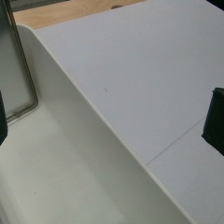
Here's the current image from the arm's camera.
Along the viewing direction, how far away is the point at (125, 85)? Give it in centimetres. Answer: 32.5 cm
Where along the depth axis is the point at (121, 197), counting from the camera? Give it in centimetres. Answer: 19.5 cm
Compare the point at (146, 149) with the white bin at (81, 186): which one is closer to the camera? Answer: the white bin at (81, 186)
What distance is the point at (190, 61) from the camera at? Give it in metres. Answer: 0.401 m
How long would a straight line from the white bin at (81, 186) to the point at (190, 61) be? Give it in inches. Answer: 12.3 in
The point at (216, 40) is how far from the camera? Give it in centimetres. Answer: 47.2 cm
